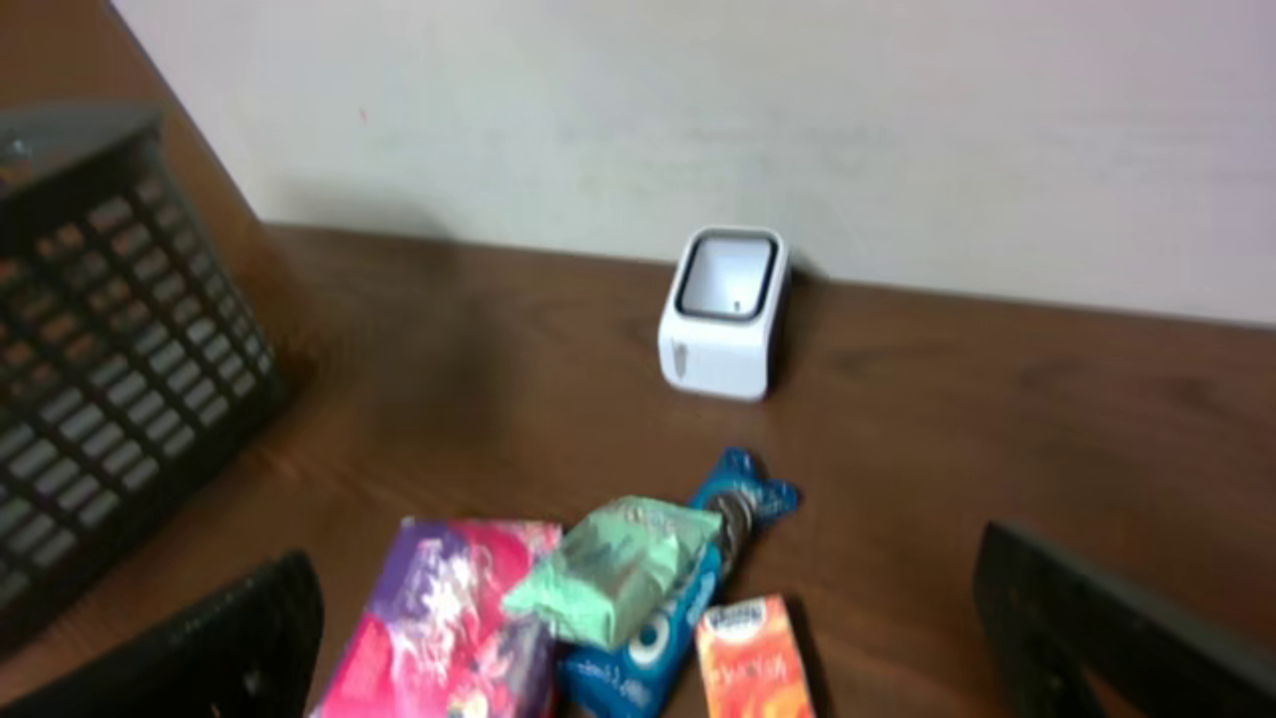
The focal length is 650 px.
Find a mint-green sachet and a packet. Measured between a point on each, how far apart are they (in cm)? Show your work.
Mint-green sachet: at (595, 587), depth ~ 34.3 cm
Packet: at (750, 659), depth ~ 34.1 cm
Offset across the image ~ 9.1 cm
Depth offset = 34.3 - 34.1 = 0.2 cm
Total distance = sqrt(offset across the image**2 + depth offset**2) = sqrt(9.1**2 + 0.2**2) = 9.1 cm
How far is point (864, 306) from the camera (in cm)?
56.3
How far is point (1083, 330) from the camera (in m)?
0.49
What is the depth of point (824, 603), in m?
0.38
